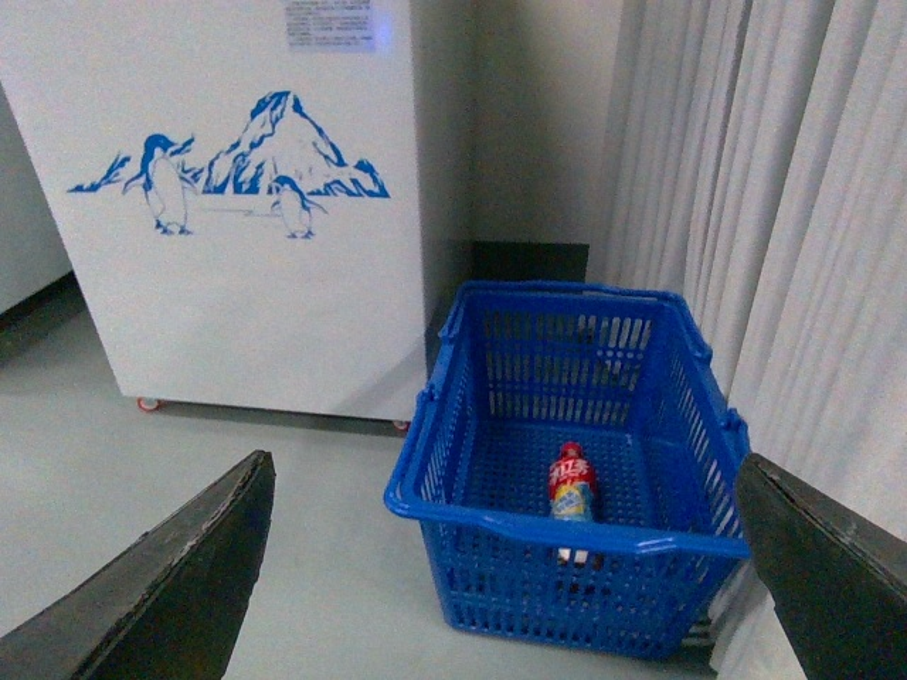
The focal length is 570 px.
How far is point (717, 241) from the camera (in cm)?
62.6
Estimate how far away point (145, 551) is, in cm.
7.3
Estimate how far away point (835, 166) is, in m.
0.42
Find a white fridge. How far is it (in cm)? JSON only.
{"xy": [252, 162], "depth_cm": 66.6}
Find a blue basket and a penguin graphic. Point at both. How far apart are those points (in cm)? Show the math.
Blue basket: pixel (546, 364), depth ≈ 84.1 cm
Penguin graphic: pixel (162, 180), depth ≈ 69.2 cm
Difference in the image plane ≈ 54.9 cm
Depth difference = 84.1 − 69.2 = 14.9 cm
Straight-line distance = √(difference in the image plane² + depth difference²) = √(54.9² + 14.9²) = 56.9 cm
